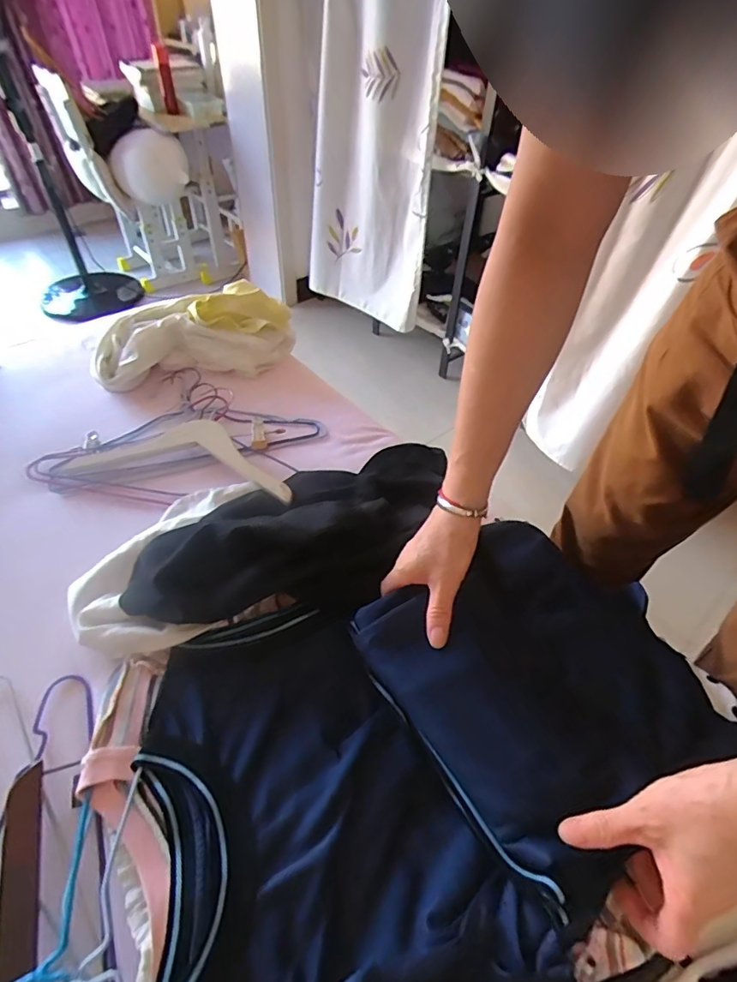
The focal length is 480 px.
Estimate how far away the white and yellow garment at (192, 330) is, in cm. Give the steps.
Edges: (95, 348), (291, 321)
True size ≈ 33.3 cm
Size in the image = √((291 - 95)² + (348 - 321)²) = 198 px
Depth = focal length × true size / size in the image = 480 × 33.3 / 198 = 80.7 cm
